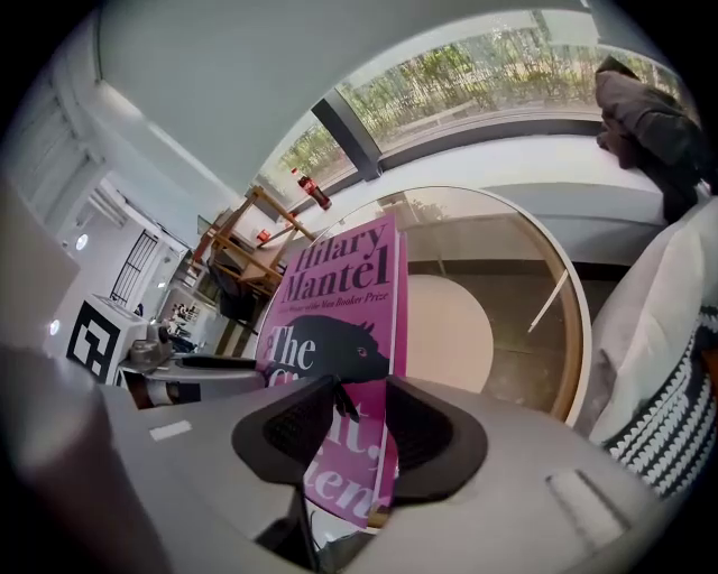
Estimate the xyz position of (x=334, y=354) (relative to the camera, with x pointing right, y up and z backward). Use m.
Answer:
(-0.018, -0.049, -0.121)

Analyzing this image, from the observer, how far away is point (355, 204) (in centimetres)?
61.8

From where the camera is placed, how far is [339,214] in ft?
2.13

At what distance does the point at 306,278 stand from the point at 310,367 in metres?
0.08

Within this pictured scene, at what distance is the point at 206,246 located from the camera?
1.938ft

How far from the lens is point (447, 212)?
0.31 metres

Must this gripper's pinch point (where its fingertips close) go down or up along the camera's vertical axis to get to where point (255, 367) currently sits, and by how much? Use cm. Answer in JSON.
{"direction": "down", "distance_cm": 3.5}

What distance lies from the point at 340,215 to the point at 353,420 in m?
0.67

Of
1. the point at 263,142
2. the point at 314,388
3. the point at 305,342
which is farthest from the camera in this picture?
the point at 263,142

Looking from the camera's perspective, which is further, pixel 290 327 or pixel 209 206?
pixel 209 206

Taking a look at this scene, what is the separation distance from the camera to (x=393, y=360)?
0.10m

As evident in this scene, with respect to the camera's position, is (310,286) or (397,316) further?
(310,286)

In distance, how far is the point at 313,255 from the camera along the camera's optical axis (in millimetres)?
172

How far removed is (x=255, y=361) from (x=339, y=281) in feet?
0.46

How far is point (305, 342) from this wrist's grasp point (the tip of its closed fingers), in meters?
0.05

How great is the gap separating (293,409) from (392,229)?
14.2 cm

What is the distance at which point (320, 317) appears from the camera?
138mm

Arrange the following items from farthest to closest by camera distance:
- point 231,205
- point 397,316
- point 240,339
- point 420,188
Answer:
point 240,339 > point 231,205 > point 420,188 > point 397,316

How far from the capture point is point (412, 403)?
0.241 feet

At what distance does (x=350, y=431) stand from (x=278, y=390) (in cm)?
6.5

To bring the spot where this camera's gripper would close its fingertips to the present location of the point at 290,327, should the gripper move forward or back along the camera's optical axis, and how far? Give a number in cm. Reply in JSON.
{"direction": "forward", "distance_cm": 4.6}

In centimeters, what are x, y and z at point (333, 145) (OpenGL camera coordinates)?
(-12.3, 69.9, -67.1)

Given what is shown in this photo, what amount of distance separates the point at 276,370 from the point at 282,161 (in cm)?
116.3

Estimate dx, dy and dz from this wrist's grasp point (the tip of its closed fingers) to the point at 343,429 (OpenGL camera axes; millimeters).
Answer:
(-4, -48, 6)

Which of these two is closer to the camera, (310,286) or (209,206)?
(310,286)

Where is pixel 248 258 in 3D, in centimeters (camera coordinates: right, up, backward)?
(-38.6, 10.8, -52.6)

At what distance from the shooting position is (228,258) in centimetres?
109.2
